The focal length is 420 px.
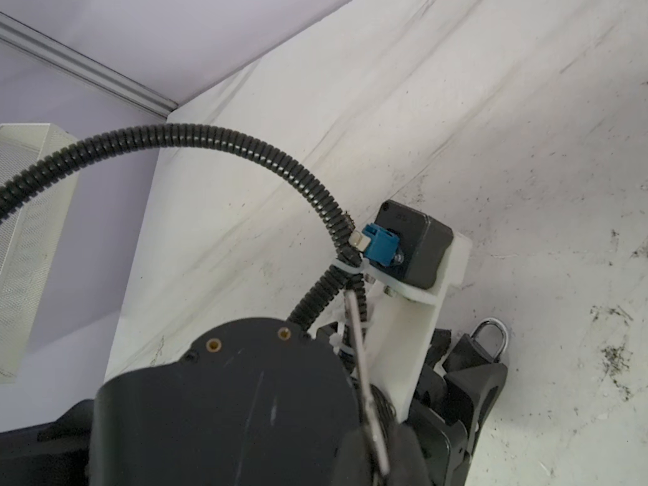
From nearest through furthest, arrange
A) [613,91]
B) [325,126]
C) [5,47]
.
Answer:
[613,91]
[325,126]
[5,47]

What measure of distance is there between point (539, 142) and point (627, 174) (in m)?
0.06

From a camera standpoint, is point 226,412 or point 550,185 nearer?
point 226,412

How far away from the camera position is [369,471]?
0.08 m

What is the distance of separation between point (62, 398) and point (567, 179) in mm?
815

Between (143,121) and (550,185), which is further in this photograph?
(143,121)

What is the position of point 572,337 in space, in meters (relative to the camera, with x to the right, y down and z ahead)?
(0.154, 0.054, 0.247)

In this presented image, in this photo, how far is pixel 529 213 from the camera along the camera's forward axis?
0.28 meters

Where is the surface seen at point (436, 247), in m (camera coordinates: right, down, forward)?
(0.053, 0.002, 0.190)

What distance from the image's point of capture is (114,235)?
819mm

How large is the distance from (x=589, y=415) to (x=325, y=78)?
415 millimetres

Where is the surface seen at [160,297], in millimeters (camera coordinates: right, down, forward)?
(-241, 75, 679)

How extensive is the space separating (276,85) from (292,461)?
0.54 meters

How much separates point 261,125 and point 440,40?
28.9 cm

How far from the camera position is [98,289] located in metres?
0.80

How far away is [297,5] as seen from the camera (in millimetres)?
564

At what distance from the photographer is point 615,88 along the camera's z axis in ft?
0.84

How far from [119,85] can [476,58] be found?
71.8 cm

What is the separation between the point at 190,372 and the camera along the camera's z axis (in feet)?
0.42

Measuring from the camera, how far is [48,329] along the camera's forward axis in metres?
0.75

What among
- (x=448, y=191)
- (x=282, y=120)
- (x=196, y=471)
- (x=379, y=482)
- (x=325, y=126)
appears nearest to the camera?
(x=379, y=482)

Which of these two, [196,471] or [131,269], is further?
[131,269]

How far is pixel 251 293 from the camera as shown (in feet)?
1.67
